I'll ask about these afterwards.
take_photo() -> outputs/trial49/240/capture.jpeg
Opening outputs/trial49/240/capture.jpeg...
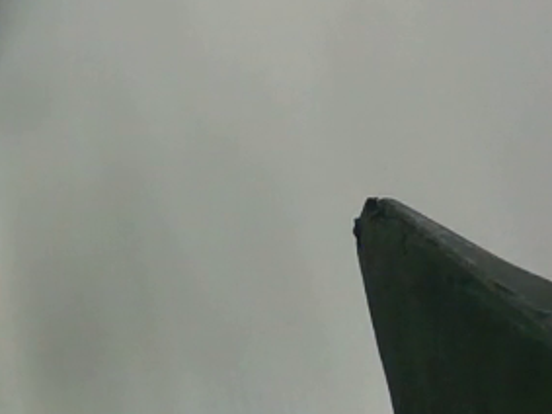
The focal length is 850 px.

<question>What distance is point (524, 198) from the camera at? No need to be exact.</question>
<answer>Point (524, 198) sits about 17 inches away.</answer>
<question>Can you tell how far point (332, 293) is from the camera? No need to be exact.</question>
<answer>Roughly 16 inches from the viewpoint.</answer>
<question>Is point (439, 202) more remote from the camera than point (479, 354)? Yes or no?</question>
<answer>yes</answer>
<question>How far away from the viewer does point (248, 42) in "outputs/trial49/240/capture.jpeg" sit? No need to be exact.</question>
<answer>Point (248, 42) in "outputs/trial49/240/capture.jpeg" sits about 18 inches away.</answer>
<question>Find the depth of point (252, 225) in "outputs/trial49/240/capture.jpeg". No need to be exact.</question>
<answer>That's 17 inches.</answer>
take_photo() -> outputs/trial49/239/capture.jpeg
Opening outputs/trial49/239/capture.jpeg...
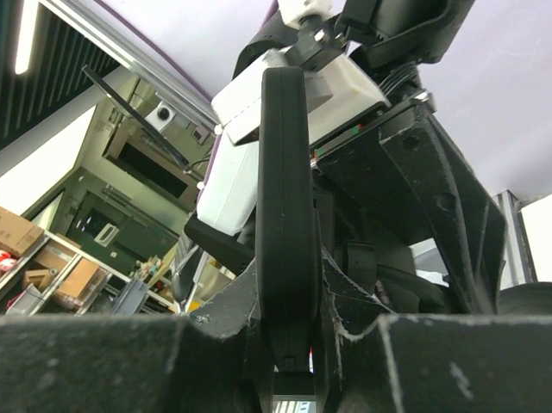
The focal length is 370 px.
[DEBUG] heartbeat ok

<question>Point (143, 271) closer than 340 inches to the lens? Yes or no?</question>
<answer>yes</answer>
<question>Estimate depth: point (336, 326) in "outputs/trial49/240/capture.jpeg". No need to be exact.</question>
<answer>Looks like 16 inches.</answer>
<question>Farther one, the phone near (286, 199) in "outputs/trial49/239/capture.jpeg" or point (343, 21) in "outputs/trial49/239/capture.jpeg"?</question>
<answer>Point (343, 21) in "outputs/trial49/239/capture.jpeg" is the farther one.</answer>
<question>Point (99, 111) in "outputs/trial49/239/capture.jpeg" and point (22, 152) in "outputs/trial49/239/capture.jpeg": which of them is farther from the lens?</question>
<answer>Point (99, 111) in "outputs/trial49/239/capture.jpeg", I'd say.</answer>
